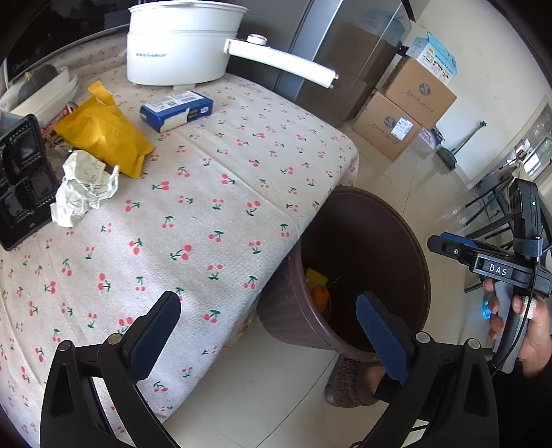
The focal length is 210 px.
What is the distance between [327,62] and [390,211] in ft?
1.407

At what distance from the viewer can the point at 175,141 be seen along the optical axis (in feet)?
0.713

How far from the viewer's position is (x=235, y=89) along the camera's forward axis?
0.338 m

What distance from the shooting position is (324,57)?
383mm

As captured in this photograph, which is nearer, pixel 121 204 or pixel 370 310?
pixel 370 310

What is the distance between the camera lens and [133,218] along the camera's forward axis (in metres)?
0.157

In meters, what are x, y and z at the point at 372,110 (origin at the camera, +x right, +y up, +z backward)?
(0.571, 0.683, -0.940)

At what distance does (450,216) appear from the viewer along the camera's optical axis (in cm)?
110.6

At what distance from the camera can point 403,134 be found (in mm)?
923

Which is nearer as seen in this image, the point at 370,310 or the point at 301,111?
the point at 370,310

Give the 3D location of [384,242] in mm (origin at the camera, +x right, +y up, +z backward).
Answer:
(217, -18, -358)

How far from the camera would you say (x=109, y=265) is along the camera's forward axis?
0.444ft

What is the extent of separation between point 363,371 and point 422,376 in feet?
1.391

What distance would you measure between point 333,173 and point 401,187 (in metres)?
0.976

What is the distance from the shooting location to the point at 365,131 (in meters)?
1.055

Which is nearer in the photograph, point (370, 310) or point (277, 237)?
point (370, 310)

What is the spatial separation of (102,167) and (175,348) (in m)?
0.159
